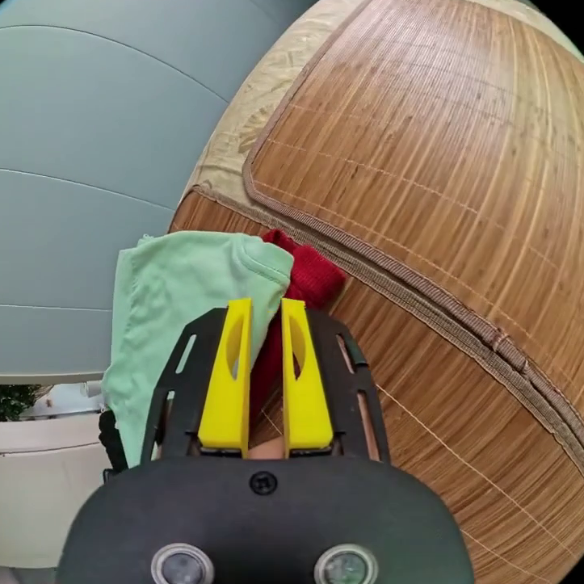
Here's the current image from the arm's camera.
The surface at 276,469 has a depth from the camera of 4 cm.
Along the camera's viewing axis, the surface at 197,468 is 4 cm out.
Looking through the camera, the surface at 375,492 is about 4 cm away.
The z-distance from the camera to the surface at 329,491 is 4 cm.
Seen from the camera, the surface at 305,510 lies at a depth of 4 cm.
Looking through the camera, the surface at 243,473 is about 4 cm away.
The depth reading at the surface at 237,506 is 4 cm.
